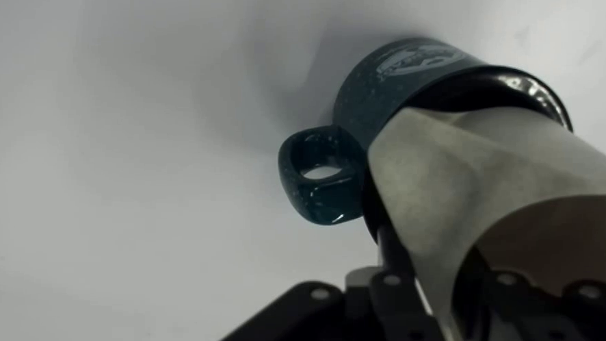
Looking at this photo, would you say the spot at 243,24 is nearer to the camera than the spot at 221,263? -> Yes
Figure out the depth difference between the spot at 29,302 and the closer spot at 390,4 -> Approx. 4.8 centimetres
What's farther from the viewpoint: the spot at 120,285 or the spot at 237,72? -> The spot at 120,285
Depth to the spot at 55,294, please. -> Approx. 32.6 centimetres
